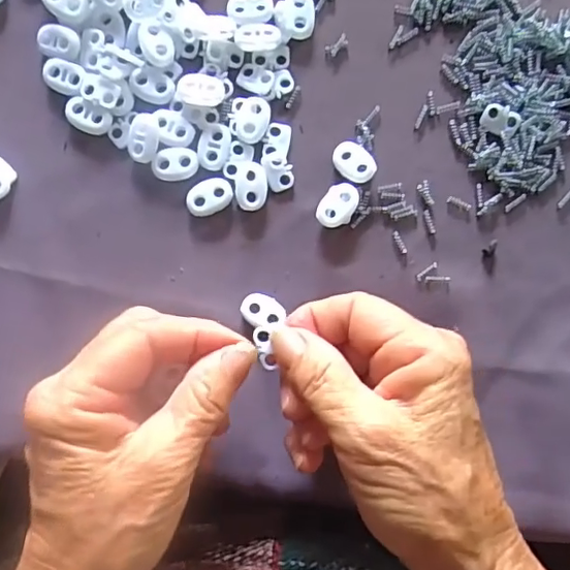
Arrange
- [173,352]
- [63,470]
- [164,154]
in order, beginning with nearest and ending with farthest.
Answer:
1. [63,470]
2. [173,352]
3. [164,154]

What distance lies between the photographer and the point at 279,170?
27.9 centimetres

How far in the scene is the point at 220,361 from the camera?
226 millimetres

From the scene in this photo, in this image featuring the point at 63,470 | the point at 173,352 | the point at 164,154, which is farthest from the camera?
the point at 164,154

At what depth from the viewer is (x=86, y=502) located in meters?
0.195

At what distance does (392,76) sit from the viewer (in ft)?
0.930

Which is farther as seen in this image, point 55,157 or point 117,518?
point 55,157

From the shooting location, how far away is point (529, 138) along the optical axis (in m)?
0.278

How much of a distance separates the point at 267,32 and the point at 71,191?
12.2cm

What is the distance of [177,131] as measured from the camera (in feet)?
0.906

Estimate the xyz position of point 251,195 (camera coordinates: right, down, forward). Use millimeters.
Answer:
(-16, -43, 277)

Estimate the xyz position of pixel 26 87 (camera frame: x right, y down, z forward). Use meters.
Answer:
(-0.126, -0.096, 0.279)

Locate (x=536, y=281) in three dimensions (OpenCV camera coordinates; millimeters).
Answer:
(123, -2, 281)

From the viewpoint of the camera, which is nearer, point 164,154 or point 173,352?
point 173,352

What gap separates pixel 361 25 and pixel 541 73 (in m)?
0.091

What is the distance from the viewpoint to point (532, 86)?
0.918ft

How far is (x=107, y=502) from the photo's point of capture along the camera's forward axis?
0.647 feet

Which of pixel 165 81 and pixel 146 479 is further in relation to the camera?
pixel 165 81

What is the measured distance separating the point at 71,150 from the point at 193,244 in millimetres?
75

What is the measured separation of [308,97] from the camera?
284 millimetres

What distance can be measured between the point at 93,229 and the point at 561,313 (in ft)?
0.762

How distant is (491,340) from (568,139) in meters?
0.105

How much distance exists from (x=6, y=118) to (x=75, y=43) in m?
0.050
